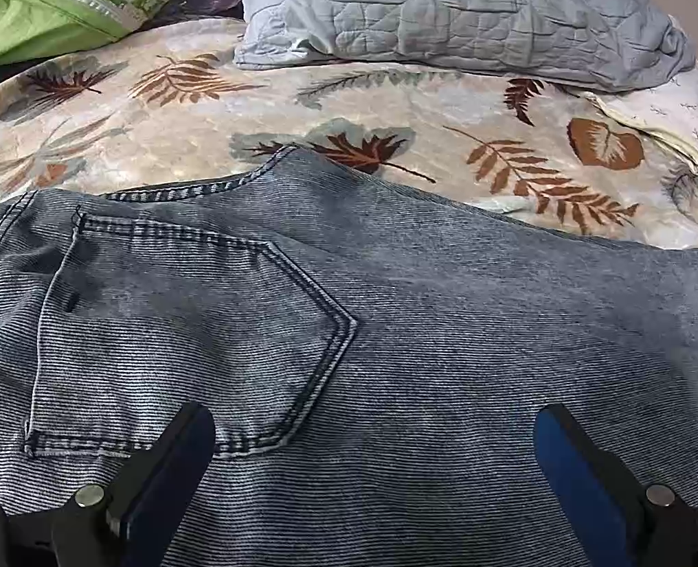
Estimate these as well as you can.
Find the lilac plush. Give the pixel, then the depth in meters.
No lilac plush in view.
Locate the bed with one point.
<209, 121>
